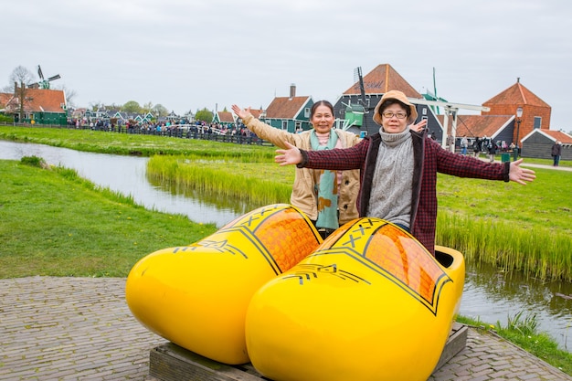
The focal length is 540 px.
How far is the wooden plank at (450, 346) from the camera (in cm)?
308.4
